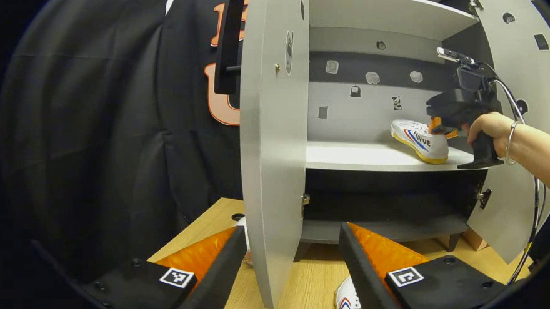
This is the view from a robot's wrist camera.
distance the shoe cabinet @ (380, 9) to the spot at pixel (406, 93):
13.4 inches.
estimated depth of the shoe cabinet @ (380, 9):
15.2 inches.
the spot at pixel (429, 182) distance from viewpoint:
22.4 inches.
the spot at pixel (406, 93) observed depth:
21.7 inches.
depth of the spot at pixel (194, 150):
37.0 inches.
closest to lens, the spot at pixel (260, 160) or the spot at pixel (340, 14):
The spot at pixel (260, 160).
